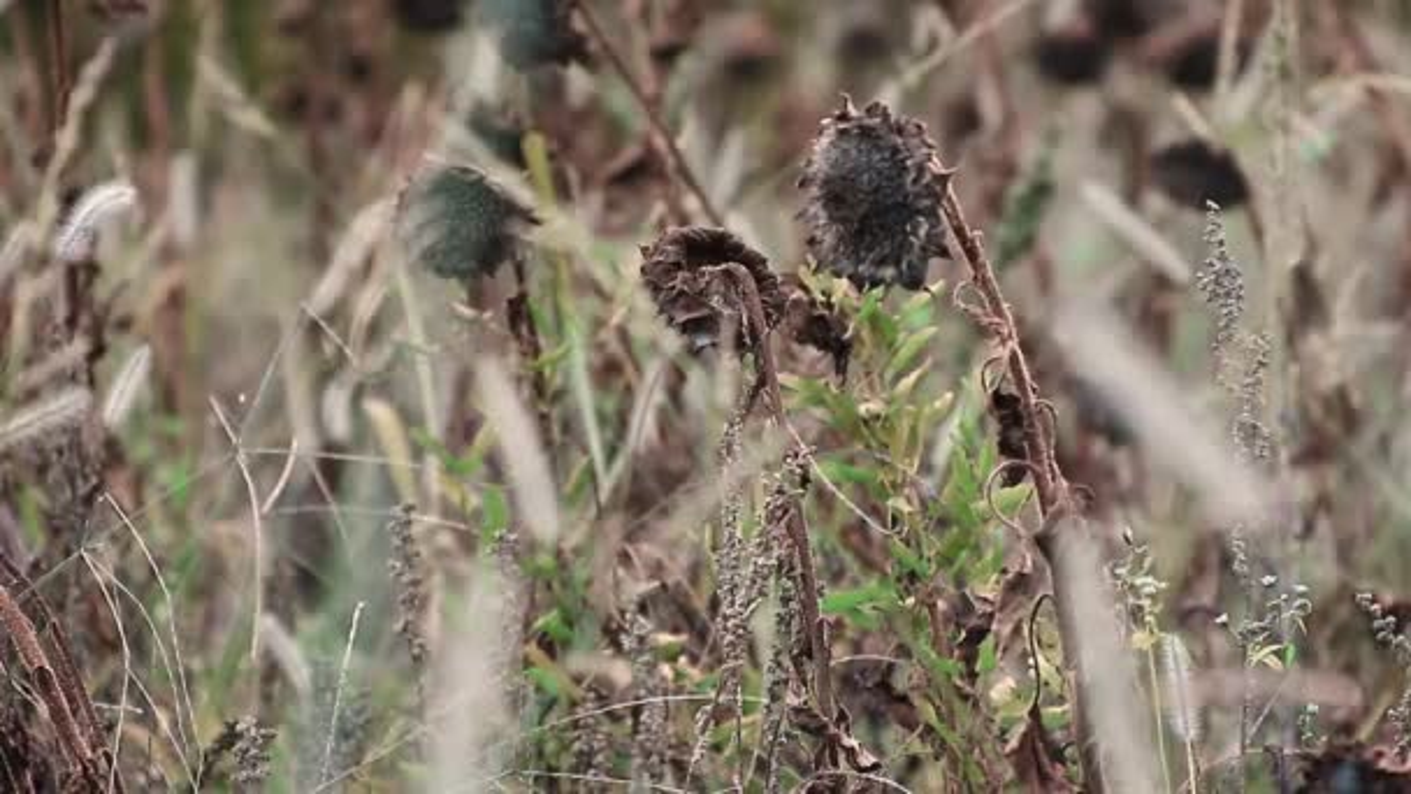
The width across the brown seed pod seen at (x=873, y=198) works out to 0.3 feet.
The depth of the brown seed pod seen at (x=873, y=198) is 8.0 feet.
The camera sees the dry plant stalk seen at (x=1033, y=444) at a depth of 7.9 feet.
